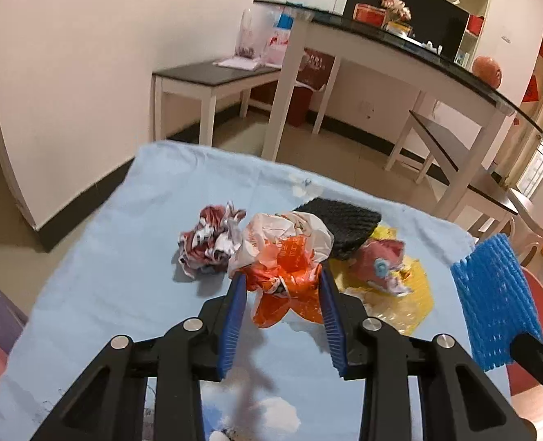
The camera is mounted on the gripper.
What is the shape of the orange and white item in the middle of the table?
Crumpled, irregular lump
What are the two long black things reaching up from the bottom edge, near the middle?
Gripper fingers
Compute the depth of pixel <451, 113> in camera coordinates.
134.5 centimeters
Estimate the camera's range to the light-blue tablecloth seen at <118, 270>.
19.8 centimeters
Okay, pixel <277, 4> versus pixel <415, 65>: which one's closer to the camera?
pixel <277, 4>
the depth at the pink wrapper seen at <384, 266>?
18.8 centimeters
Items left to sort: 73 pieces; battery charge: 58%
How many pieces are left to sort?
There are 73 pieces left to sort.
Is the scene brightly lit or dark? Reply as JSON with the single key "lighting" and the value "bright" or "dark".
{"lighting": "bright"}
